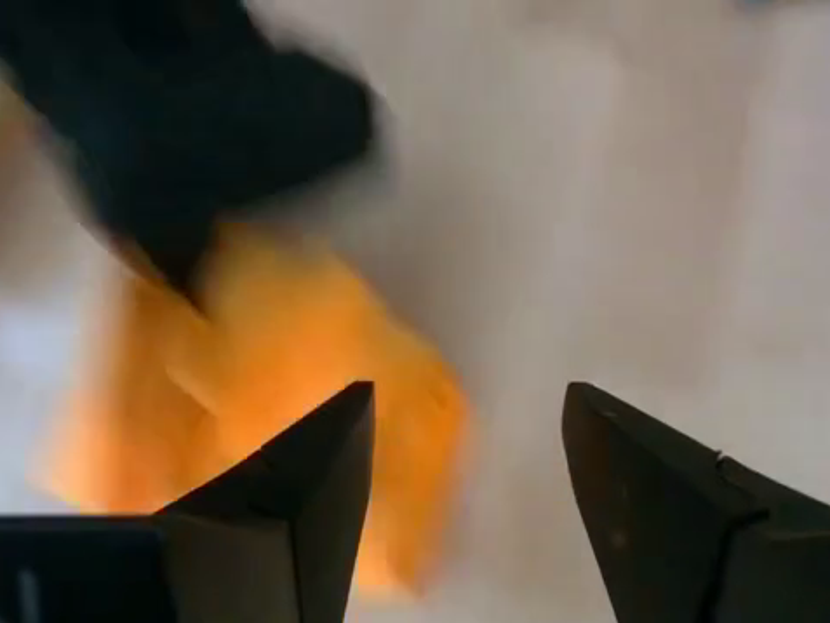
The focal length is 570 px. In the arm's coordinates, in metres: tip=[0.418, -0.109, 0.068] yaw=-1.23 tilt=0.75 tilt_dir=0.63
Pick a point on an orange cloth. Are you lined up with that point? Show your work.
Orange cloth: pixel (207, 381)
Where the gripper would land if lowered vertically: (513, 461)
Error right in the image ≈ -0.098 m
Error up in the image ≈ 0.027 m
Image right, in the arm's axes = (cos(yaw), sin(yaw)) = (cos(-1.23), sin(-1.23)) = (0.334, -0.942)
Image up, in the arm's axes = (-sin(yaw), cos(yaw)) = (0.942, 0.334)
Move = error right × image right + error up × image up = -0.098 × (0.334, -0.942) + 0.027 × (0.942, 0.334) = (-0.007, 0.101) m
Target = tip + move = (0.418, -0.109) + (-0.007, 0.101) = (0.411, -0.008) m
Distance to move = √((-0.007)² + 0.101²) = 0.101 m
Lined up (within 0.02 m)? 0.101 ≥ 0.02, so no
